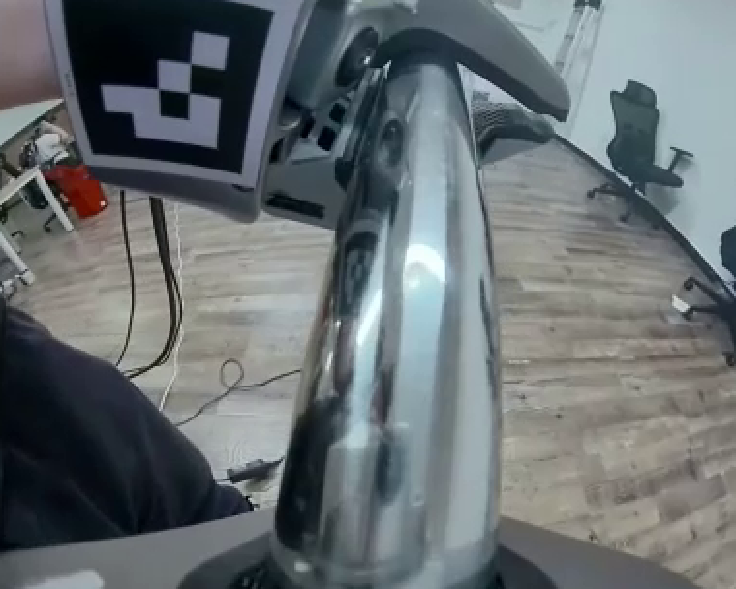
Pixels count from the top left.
What's the z-distance of the spot at pixel (634,248) from the camera, in m?
=> 1.64 meters
Along the viewing direction, how far away is the spot at pixel (644,316), in m?
=> 1.18 meters
Give the depth of the spot at pixel (531,208) relative to the camera. In m, please.
=> 1.94 meters
